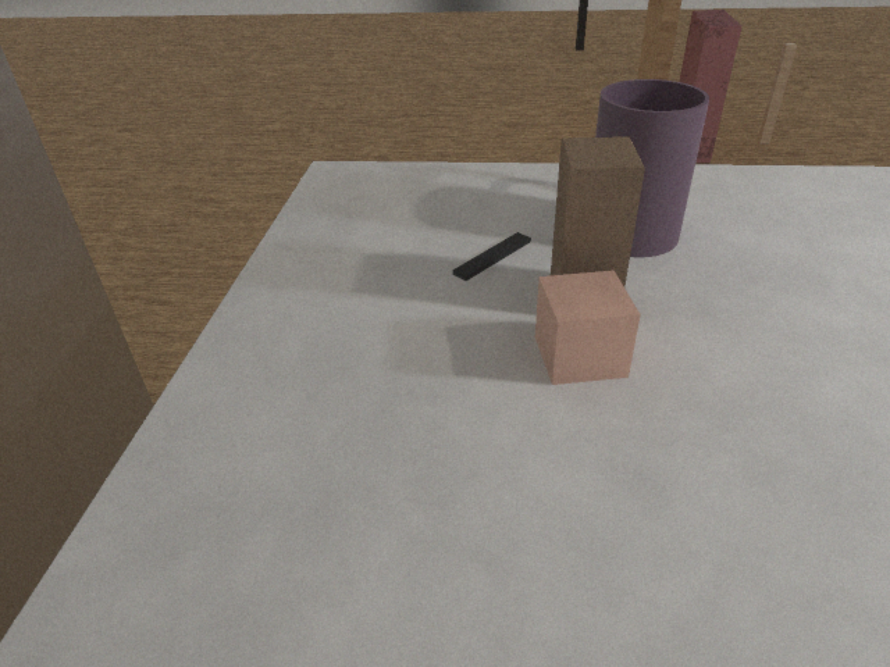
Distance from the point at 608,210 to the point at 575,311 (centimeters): 7.3 cm
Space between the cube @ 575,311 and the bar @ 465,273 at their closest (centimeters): 8.4 cm
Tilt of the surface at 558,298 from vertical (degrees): 89°
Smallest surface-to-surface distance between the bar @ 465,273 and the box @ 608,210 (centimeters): 4.6 cm
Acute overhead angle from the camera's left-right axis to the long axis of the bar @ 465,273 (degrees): 46°
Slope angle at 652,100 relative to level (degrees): 90°
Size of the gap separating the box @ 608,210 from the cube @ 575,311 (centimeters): 1.5 cm
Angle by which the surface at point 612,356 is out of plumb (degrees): 0°
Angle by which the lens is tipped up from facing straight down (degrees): 52°
